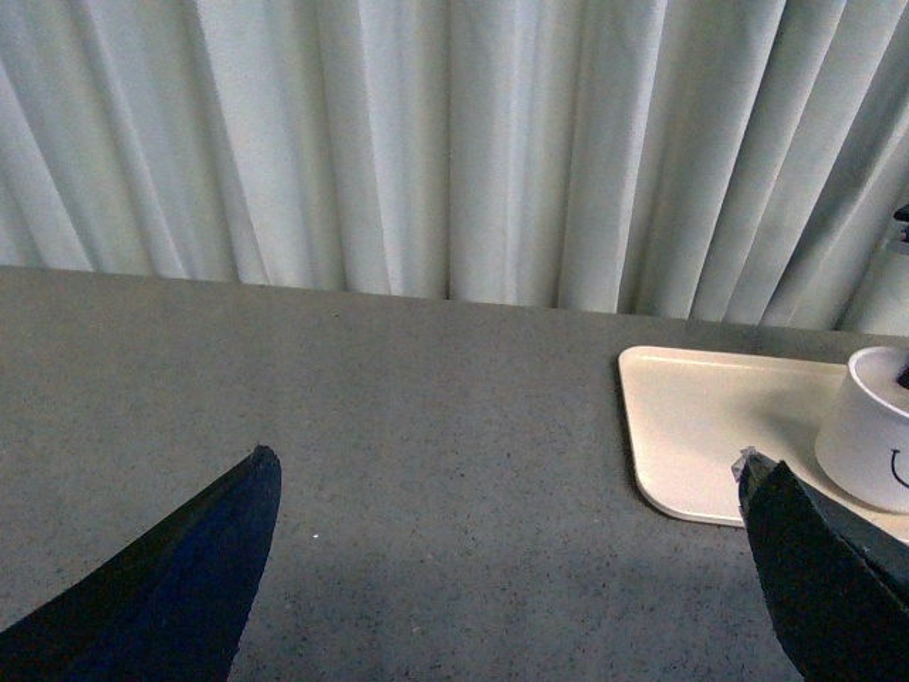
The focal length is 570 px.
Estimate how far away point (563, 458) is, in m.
0.457
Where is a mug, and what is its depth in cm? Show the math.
Pixel: (868, 448)
Edges: (861, 350), (861, 500)
Span in the image = 500 - 350 = 150 px
Physical span ≈ 10.9 cm
Depth = focal length × physical span / span in the image = 570 × 10.9 / 150 = 41.4 cm
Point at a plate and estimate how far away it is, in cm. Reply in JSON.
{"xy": [695, 426], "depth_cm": 49.3}
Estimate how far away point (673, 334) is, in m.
0.642
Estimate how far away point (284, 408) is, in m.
0.505
